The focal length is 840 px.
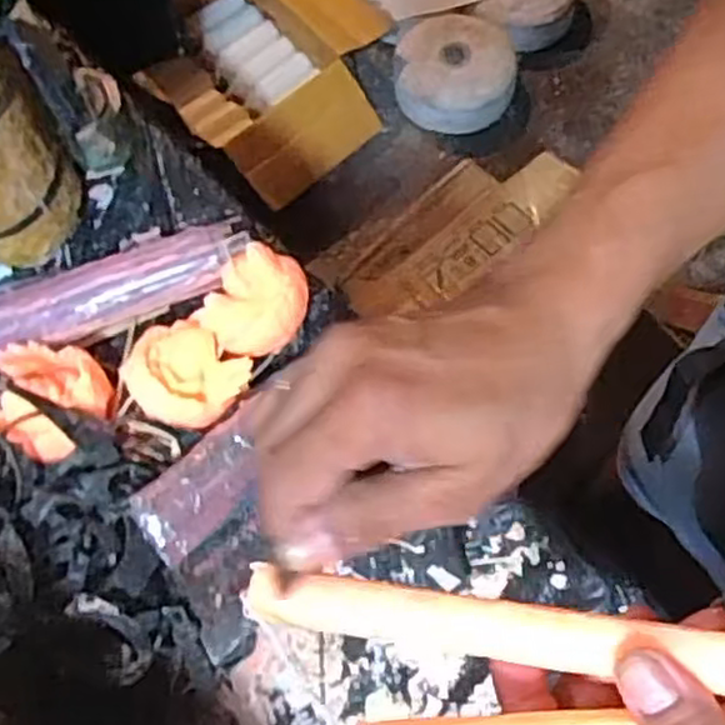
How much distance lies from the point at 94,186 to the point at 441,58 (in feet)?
3.079

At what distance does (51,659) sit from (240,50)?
46.48 inches

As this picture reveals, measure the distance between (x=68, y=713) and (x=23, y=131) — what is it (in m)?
0.349

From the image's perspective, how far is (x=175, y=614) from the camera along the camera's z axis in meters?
0.487

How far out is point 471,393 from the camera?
0.914 feet

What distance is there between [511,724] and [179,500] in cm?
29.9

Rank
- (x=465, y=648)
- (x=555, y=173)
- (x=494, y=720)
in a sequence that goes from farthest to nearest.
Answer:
(x=555, y=173) → (x=465, y=648) → (x=494, y=720)

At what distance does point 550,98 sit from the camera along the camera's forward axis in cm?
149.8

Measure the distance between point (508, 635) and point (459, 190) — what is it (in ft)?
3.134

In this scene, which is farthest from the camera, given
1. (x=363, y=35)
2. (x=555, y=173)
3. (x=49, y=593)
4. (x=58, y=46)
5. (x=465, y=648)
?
(x=363, y=35)

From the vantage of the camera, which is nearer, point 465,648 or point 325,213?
point 465,648

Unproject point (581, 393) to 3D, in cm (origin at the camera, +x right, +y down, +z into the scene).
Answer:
(8.1, 1.1, 30.1)

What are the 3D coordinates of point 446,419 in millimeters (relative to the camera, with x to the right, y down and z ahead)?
(29, 19, 277)

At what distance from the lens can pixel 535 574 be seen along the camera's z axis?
52.9cm

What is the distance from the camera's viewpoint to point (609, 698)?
27.5cm

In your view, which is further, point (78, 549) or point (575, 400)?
point (78, 549)

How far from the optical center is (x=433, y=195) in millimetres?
1167

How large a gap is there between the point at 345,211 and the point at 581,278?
3.771 feet

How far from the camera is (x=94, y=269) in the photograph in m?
0.583

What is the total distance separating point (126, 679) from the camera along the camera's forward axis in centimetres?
47.2

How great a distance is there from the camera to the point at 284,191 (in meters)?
1.370

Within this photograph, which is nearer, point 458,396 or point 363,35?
point 458,396

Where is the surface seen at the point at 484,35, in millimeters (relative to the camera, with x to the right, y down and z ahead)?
(216, -571, 1441)
